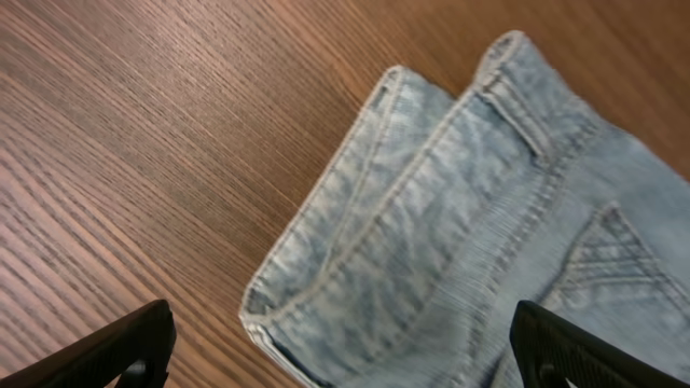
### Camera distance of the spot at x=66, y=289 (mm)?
about 161 mm

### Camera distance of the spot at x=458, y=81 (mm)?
about 189 mm

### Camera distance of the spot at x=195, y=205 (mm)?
about 168 mm

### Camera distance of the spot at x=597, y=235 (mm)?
about 177 mm

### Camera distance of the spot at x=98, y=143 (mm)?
about 160 mm

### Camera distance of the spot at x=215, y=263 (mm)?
about 171 mm

